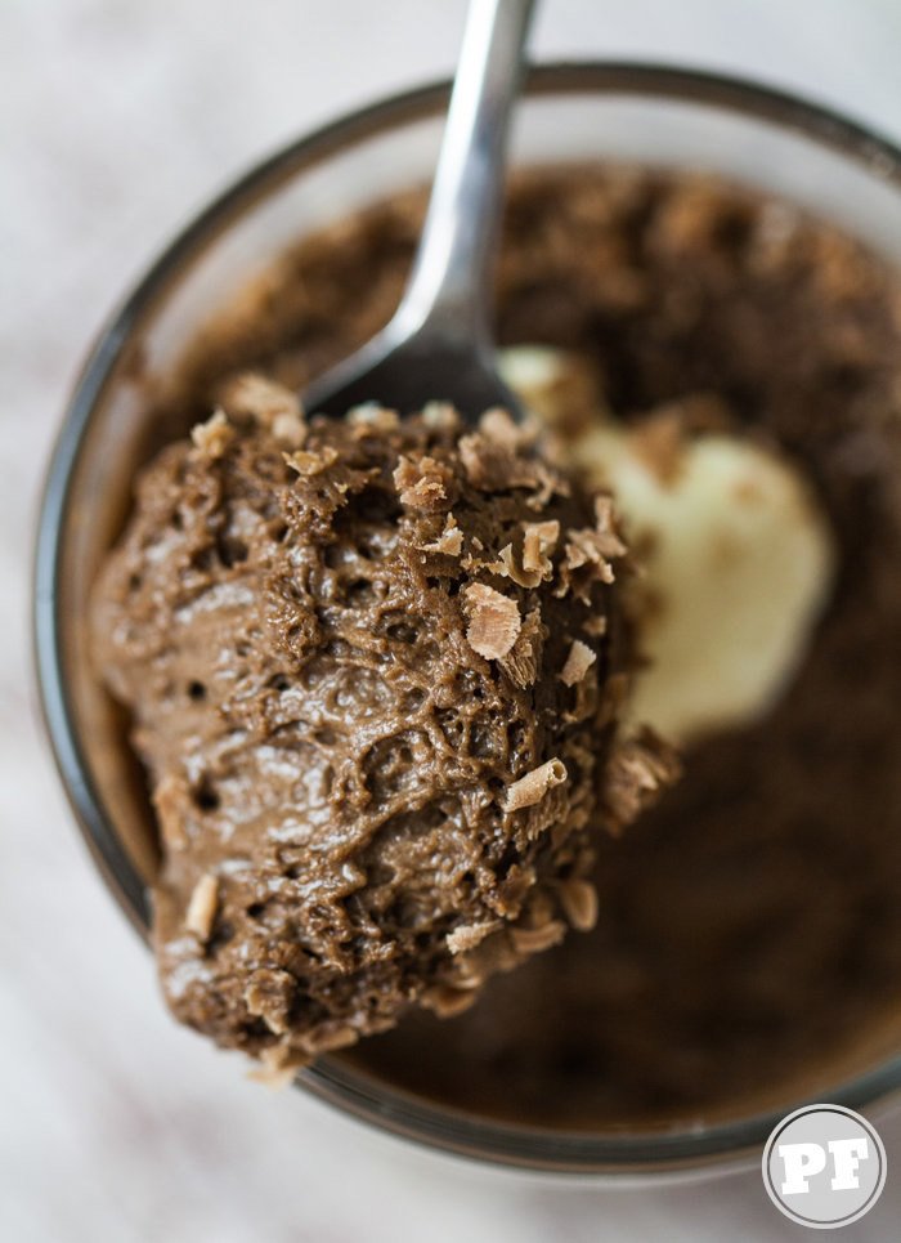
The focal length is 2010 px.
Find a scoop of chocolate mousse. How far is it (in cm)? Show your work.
Pixel: (366, 711)
Edge pixels: (350, 1041), (376, 407)
Size in pixels = sqrt((376 - 350)^2 + (1041 - 407)^2) = 635 px
Physical size ≈ 4.8 cm
Depth = focal length * physical size / size in pixels = 2010 * 4.8 / 635 = 15.2 cm
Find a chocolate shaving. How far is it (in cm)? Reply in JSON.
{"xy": [491, 621], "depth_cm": 14.6}
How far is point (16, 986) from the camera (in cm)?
20.9
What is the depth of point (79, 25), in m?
0.222
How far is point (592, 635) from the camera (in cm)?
15.5
